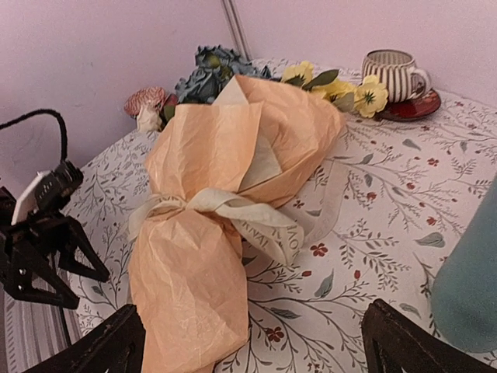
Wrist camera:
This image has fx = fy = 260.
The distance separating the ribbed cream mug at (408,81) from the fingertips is 416 mm.
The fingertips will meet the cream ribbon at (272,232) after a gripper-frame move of 20 mm to the right, 57 mm down and 140 mm forward.
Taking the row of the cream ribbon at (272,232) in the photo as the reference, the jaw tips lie below it.
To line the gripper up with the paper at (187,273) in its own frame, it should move 49 mm to the left and 57 mm down.
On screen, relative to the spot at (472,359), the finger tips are higher.
